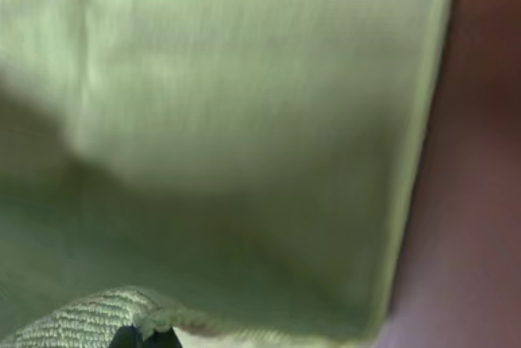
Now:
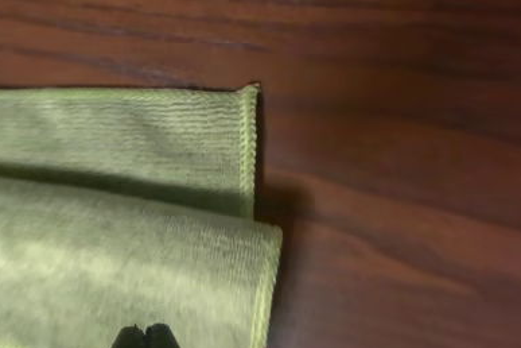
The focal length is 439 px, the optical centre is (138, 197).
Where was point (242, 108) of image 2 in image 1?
out of view
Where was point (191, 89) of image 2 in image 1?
out of view
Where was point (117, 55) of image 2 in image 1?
out of view
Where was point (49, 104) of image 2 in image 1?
out of view
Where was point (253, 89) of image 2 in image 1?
out of view
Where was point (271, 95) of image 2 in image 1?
out of view
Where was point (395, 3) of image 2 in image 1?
out of view
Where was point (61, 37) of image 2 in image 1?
out of view
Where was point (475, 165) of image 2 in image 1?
out of view
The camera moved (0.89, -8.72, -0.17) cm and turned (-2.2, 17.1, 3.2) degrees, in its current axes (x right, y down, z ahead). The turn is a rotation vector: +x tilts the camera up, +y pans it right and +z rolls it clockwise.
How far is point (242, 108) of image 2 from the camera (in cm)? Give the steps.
Same point in image 1: out of view, so can't triangulate
Depth by eye ≈ 15.0 cm
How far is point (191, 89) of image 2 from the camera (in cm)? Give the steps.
Same point in image 1: out of view, so can't triangulate
Depth by eye ≈ 15.6 cm
